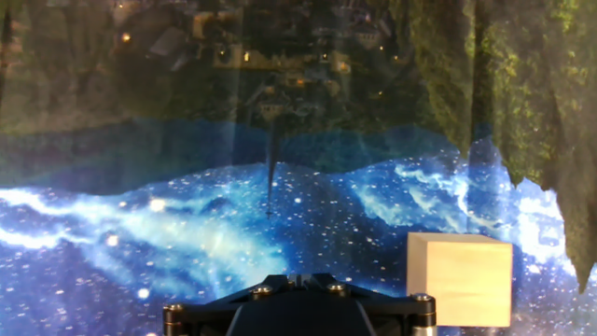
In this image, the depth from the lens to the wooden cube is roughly 29.0 centimeters.
